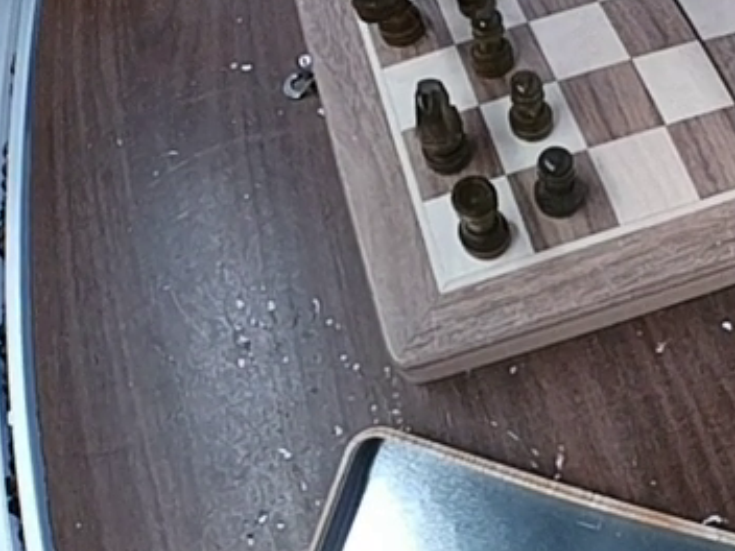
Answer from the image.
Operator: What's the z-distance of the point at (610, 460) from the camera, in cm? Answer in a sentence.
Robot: The estimated depth of the point at (610, 460) from the camera is 22cm.
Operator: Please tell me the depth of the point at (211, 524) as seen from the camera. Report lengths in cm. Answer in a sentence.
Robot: From the viewpoint of this photo, the point at (211, 524) is 25cm away.
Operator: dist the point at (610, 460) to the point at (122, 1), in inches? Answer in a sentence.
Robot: The 3D distance between the point at (610, 460) and the point at (122, 1) comes to 13in.
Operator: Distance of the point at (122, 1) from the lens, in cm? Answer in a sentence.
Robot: The point at (122, 1) has a depth from the camera of 36cm.
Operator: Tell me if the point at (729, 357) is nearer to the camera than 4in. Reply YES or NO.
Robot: NO.
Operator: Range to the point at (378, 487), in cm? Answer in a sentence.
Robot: The distance from the camera to the point at (378, 487) is 23cm.
